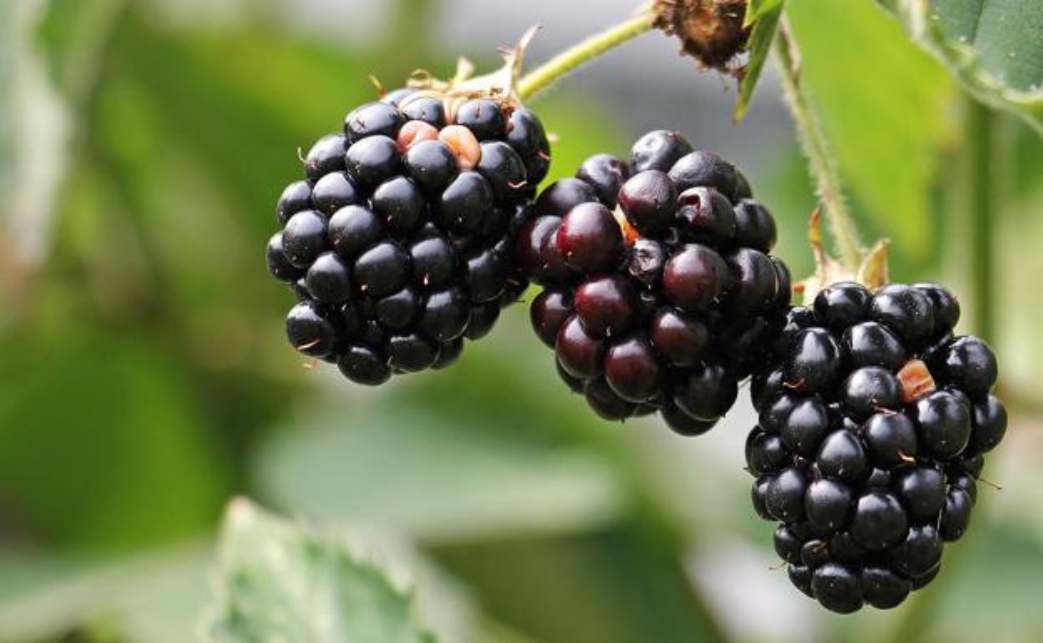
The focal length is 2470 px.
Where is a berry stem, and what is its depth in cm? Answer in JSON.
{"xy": [818, 151], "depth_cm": 18.8}
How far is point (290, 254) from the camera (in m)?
0.17
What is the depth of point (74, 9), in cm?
26.3
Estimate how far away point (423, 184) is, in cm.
17.5
